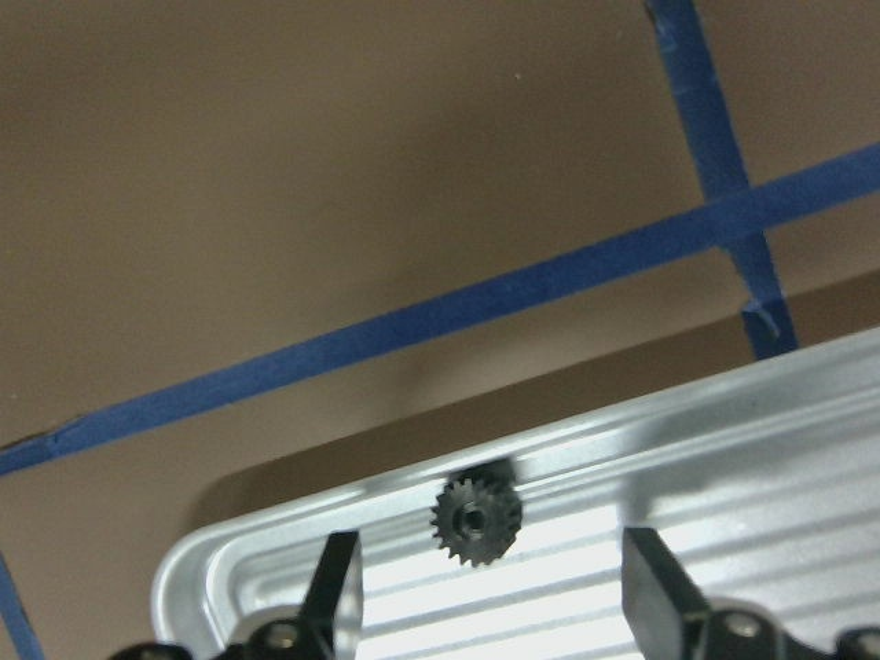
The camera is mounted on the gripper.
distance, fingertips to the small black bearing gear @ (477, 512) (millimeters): 14
